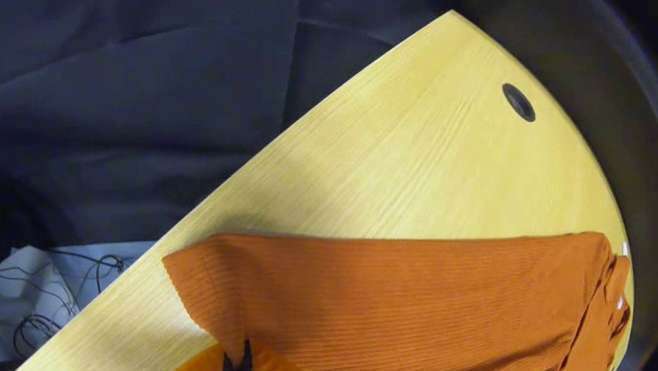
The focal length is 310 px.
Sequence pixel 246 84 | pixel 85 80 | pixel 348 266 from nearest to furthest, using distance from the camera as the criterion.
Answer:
pixel 348 266
pixel 85 80
pixel 246 84

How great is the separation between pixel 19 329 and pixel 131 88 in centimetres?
81.5

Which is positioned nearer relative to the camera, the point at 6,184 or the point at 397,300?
the point at 397,300

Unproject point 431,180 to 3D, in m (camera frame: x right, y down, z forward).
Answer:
(0.078, -0.006, 0.224)

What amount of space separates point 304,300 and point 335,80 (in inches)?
22.29

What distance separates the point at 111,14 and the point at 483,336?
571 millimetres

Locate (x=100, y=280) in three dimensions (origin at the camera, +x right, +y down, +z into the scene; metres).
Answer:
(-0.644, 0.300, 0.657)

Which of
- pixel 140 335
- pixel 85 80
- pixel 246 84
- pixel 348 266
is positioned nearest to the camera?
pixel 140 335

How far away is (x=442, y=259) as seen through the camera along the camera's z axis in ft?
0.646

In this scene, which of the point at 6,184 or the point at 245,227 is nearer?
the point at 245,227

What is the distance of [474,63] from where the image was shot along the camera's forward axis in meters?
0.328

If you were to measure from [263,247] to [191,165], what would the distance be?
587 mm

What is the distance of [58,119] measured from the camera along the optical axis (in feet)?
1.266

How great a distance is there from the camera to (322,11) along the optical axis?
0.441 m

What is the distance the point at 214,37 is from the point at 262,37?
7.6 cm

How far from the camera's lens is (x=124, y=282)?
0.429 feet

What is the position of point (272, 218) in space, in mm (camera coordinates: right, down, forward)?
(-32, 22, 173)

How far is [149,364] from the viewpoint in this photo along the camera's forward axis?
11.7 centimetres

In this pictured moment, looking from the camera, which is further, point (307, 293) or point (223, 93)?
point (223, 93)

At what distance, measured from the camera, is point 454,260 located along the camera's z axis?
0.200 meters

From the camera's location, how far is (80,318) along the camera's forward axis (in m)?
0.112

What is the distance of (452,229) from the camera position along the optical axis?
0.214 m

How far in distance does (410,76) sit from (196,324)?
28.2cm
